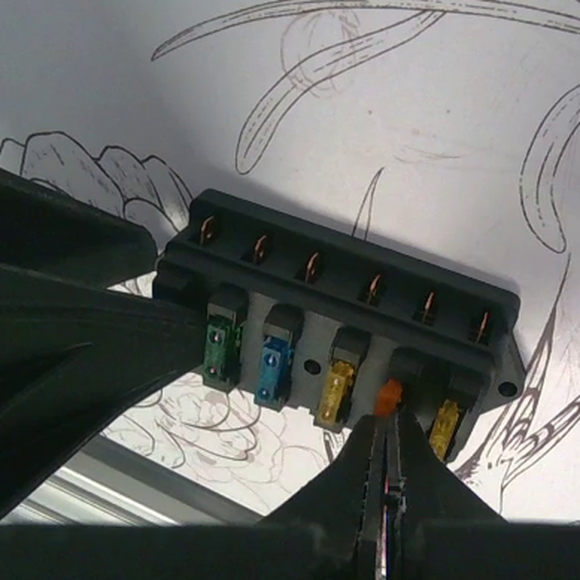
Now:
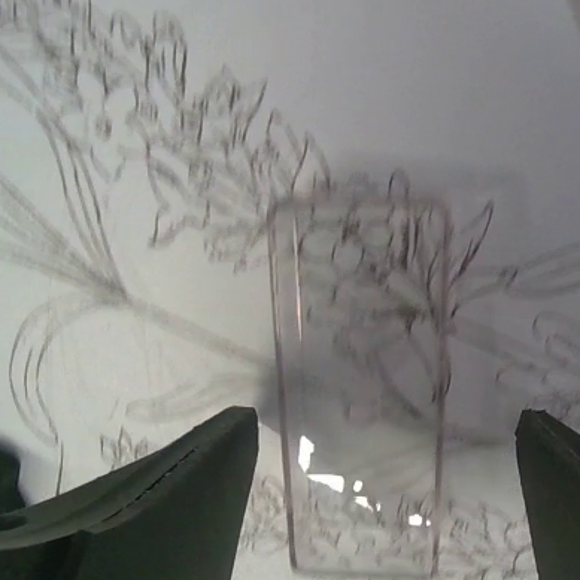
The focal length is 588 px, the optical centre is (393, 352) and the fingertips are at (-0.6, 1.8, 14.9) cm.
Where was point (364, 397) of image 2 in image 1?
out of view
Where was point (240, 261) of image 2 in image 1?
out of view
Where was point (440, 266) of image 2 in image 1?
out of view
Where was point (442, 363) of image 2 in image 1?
out of view
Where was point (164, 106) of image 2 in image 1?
out of view
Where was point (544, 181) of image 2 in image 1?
out of view
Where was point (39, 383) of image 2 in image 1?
[555, 181]
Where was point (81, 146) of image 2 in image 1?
out of view
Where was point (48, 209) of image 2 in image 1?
out of view
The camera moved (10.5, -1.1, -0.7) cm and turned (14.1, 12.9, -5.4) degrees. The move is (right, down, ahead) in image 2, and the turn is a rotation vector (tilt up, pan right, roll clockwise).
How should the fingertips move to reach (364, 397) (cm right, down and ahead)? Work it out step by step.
Same point in image 1: out of view, so can't triangulate
Depth by eye ~ 15.3 cm
Right of the camera = (x - centre x) * depth / focal length = (364 - 393) * 15.3 / 588 = -0.8 cm
Down from the camera = (y - centre y) * depth / focal length = (397 - 352) * 15.3 / 588 = 1.2 cm
From the fingertips = (right, down, depth) - fingertips = (-0.8, 1.2, 15.3) - (-0.6, 1.8, 14.9) = (-0.2, -0.6, 0.4) cm
Between the fingers? maybe
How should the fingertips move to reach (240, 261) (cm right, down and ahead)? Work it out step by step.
Same point in image 1: out of view, so can't triangulate
Depth by eye ~ 14.3 cm
Right of the camera = (x - centre x) * depth / focal length = (240 - 393) * 14.3 / 588 = -3.7 cm
Down from the camera = (y - centre y) * depth / focal length = (261 - 352) * 14.3 / 588 = -2.2 cm
From the fingertips = (right, down, depth) - fingertips = (-3.7, -2.2, 14.3) - (-0.6, 1.8, 14.9) = (-3.1, -4.0, -0.6) cm
Between the fingers? no
